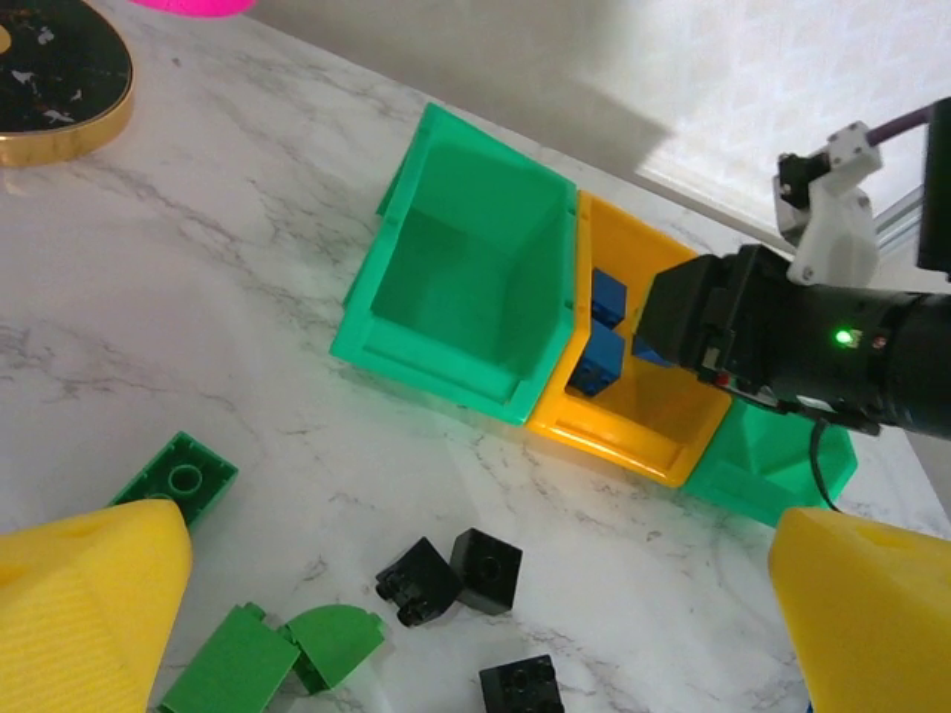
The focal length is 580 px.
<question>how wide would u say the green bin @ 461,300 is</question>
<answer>12.0 cm</answer>
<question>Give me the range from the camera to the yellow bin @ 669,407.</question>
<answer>40.0 cm</answer>
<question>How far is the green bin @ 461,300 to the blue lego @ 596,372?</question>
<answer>10.6 cm</answer>
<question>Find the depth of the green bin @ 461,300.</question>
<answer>41.1 cm</answer>
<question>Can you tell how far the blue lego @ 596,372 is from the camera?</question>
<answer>39.7 cm</answer>
